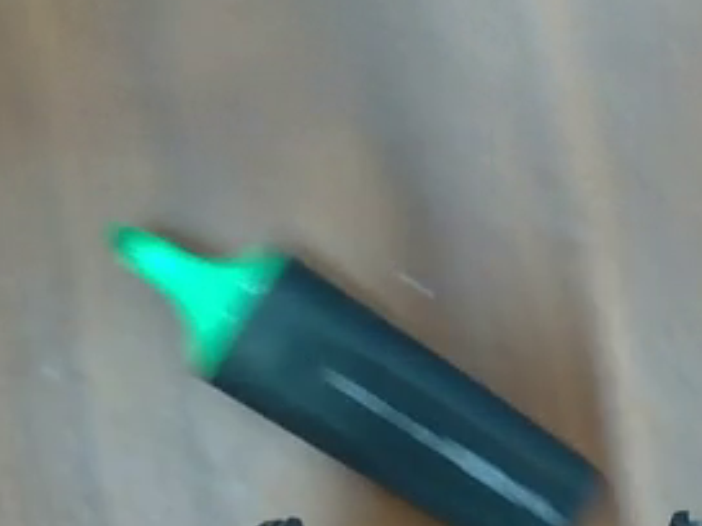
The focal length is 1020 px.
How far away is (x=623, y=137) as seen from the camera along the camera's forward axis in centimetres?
19.1

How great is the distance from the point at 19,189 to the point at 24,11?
32 millimetres

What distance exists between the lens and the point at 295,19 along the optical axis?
0.197 m

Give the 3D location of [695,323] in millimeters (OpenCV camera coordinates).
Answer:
(66, 11, 189)

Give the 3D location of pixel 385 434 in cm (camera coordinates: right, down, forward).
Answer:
(0.6, 3.0, 17.9)

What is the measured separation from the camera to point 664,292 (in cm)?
19.0

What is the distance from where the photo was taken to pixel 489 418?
0.181m

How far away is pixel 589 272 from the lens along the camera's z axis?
19.1 cm

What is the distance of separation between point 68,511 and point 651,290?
12.0 centimetres

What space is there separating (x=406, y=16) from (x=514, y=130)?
2.8 centimetres

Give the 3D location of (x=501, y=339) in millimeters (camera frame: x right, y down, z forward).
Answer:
(29, 14, 193)

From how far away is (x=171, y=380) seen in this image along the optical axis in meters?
0.198

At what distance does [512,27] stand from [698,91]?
0.037 metres

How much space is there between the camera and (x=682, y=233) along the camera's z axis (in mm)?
190

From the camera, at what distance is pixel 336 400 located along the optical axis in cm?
17.9

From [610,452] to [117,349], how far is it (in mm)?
96

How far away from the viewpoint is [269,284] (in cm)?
18.2

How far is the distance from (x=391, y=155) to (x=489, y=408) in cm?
5.1
